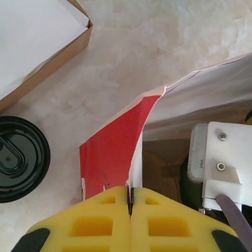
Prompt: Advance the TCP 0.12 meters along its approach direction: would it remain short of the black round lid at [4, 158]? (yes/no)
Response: yes

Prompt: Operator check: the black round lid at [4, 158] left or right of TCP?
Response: left

